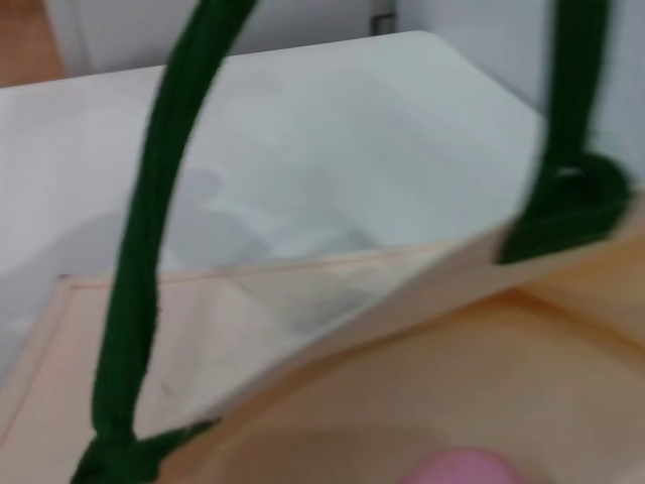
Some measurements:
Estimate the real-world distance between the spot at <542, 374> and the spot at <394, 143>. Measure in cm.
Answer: ~27.1 centimeters
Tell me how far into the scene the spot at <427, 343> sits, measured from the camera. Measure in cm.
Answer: ~34.3 centimeters
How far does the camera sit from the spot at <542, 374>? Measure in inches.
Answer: ~12.6 inches
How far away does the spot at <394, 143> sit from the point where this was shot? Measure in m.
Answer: ~0.535 meters
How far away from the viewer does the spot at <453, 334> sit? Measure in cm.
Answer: ~34.6 centimeters
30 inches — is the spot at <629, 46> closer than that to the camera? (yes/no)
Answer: yes
